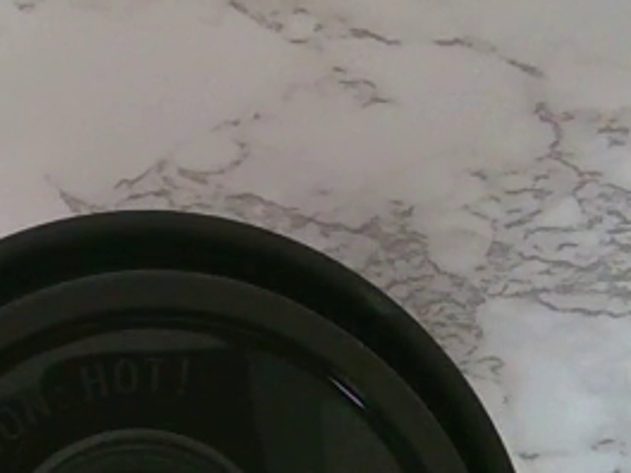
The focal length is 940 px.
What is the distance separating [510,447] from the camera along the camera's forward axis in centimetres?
17.7

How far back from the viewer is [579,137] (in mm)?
180

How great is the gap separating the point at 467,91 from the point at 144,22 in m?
0.065

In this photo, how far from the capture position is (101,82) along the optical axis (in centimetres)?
19.1

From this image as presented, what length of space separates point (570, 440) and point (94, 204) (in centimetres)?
10.0

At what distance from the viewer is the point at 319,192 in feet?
0.604

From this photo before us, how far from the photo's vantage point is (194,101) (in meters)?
0.188

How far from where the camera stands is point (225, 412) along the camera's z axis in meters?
0.096

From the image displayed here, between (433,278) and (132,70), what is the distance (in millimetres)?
72

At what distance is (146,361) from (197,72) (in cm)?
10.4

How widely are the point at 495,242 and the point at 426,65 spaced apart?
35mm

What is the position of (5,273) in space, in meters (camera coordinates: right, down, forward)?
(-0.036, 0.004, 0.104)

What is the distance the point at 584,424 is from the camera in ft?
0.579

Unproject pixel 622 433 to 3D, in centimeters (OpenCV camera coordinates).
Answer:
(5.2, 3.4, 17.6)

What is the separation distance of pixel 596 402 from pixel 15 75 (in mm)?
130

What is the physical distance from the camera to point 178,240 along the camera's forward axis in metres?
0.109

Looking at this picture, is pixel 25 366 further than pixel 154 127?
No

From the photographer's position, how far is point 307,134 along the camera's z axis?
7.29 inches

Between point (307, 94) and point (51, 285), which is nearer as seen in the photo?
point (51, 285)

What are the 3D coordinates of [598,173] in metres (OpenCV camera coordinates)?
(0.049, -0.011, 0.179)

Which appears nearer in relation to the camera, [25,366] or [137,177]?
[25,366]
